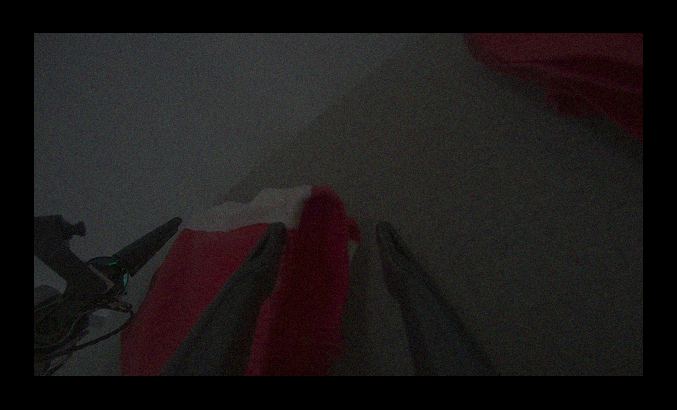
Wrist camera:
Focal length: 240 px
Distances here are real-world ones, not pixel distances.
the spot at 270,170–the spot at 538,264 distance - 0.258 meters
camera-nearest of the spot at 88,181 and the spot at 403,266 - The spot at 403,266
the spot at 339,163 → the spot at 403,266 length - 0.119 meters
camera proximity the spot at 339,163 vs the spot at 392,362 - The spot at 392,362
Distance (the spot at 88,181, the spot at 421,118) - 0.753 meters
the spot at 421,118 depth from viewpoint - 0.157 meters
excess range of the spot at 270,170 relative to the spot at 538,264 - 0.199 meters
